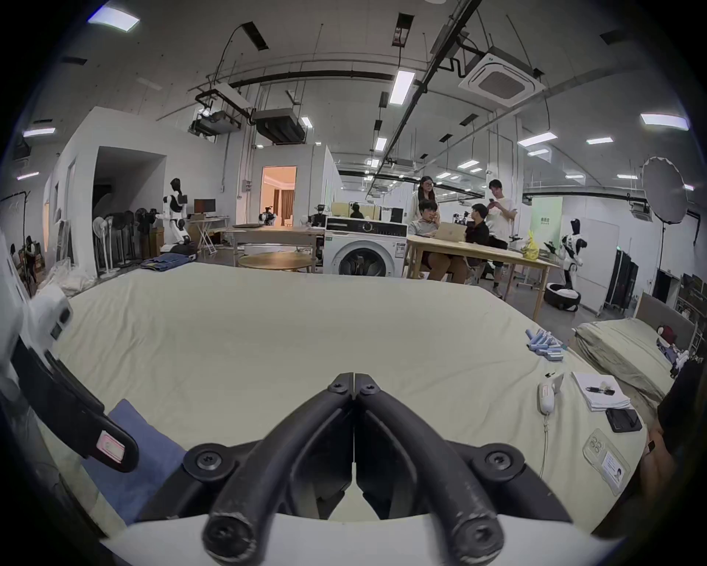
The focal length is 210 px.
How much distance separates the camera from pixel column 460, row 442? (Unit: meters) 0.221
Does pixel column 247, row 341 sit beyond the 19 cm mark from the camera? yes
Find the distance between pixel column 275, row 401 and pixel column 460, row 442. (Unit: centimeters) 28.9
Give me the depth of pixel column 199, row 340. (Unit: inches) 15.1
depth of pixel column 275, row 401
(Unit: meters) 0.282
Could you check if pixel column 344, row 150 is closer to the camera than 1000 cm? yes
